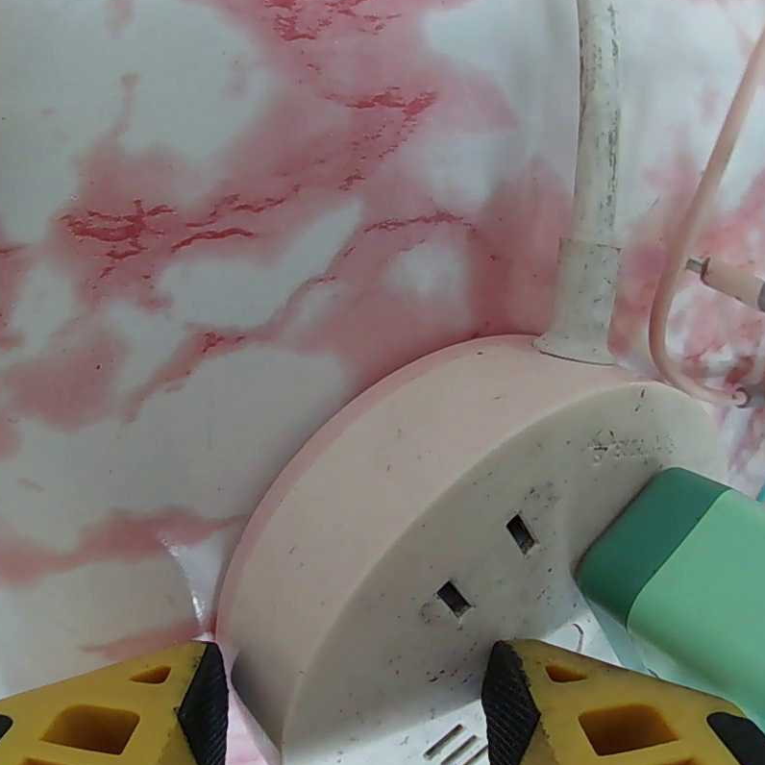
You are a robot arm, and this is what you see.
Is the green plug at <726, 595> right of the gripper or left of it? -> right
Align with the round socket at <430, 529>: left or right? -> right
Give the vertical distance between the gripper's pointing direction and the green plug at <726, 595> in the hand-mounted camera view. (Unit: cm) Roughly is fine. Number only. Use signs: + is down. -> -2
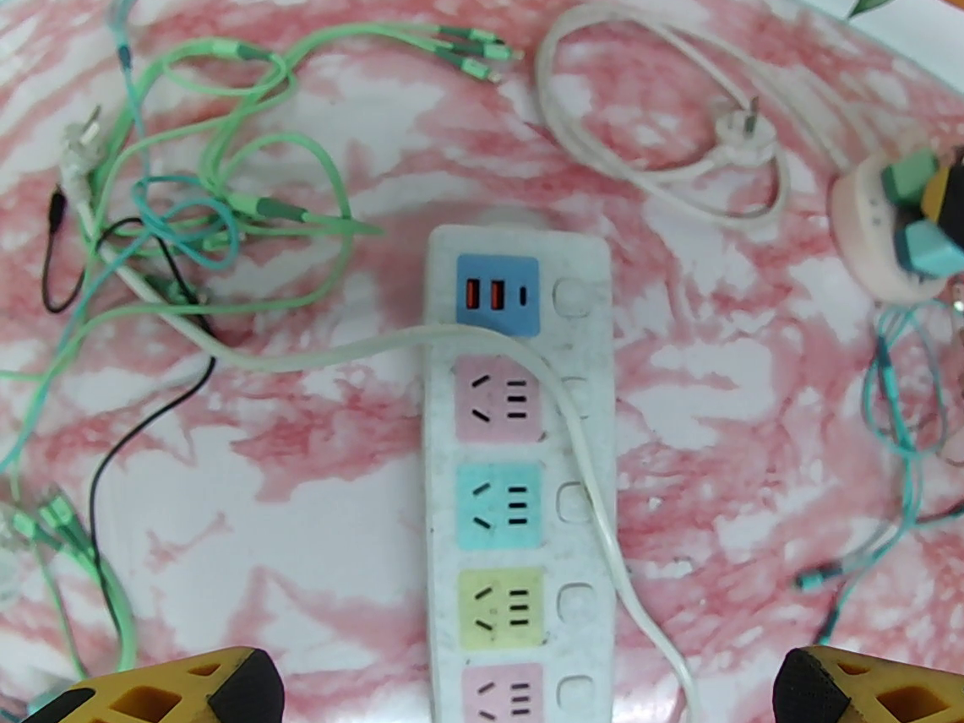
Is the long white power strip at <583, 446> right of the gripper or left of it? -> right
